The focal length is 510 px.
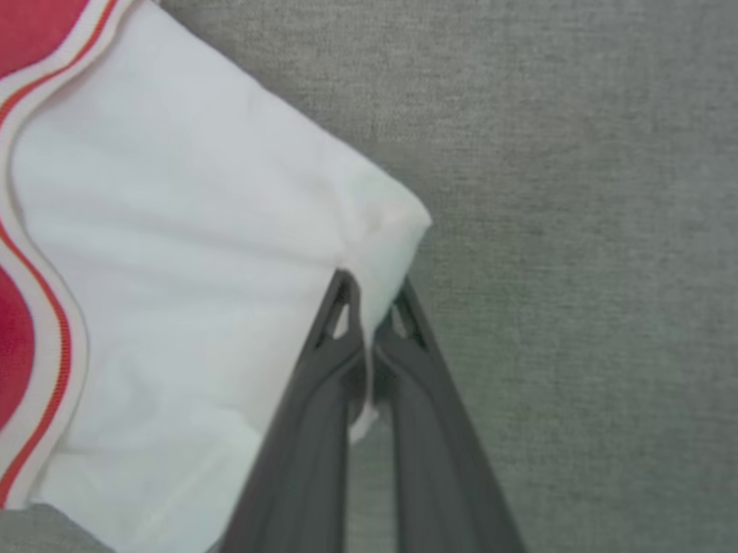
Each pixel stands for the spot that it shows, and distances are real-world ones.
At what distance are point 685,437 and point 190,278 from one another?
13.8 centimetres

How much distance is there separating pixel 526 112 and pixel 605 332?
0.063 metres

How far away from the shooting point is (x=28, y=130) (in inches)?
5.29

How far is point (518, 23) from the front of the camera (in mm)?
136

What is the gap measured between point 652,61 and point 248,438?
5.88 inches

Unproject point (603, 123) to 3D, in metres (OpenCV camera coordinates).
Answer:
(0.064, -0.042, 0.134)

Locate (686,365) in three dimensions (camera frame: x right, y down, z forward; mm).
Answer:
(83, 23, 133)

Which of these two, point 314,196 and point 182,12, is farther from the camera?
point 182,12

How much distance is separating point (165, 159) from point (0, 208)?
0.161 feet

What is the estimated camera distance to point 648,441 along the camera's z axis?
134mm

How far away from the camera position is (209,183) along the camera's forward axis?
130mm

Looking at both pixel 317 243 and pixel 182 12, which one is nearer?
pixel 317 243

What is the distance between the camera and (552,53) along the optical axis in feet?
0.443

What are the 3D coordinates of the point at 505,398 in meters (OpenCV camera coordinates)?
(0.036, 0.032, 0.136)

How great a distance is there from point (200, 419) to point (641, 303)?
121 millimetres

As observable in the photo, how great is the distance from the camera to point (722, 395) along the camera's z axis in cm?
13.3

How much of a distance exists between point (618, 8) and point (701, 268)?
75mm

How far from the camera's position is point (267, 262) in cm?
12.9

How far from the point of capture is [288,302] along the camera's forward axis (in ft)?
0.422

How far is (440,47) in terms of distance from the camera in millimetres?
137
